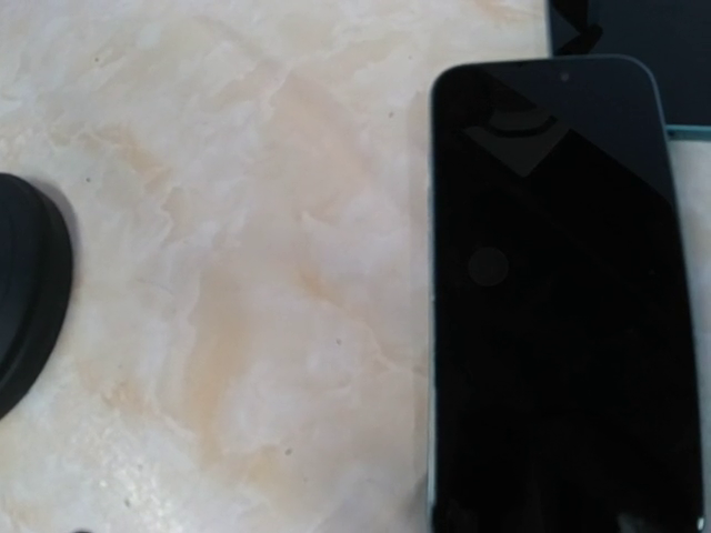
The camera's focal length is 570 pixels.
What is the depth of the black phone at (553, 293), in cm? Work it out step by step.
Physical size ≈ 6.9 cm
Opposite edges: (432, 293), (688, 293)
Size in pixels = 688 − 432 = 256 px
Distance = focal length × physical size / size in pixels = 570 × 6.9 / 256 = 15.4 cm
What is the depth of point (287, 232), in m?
0.186
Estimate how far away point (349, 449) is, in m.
0.155
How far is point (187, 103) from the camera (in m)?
0.219
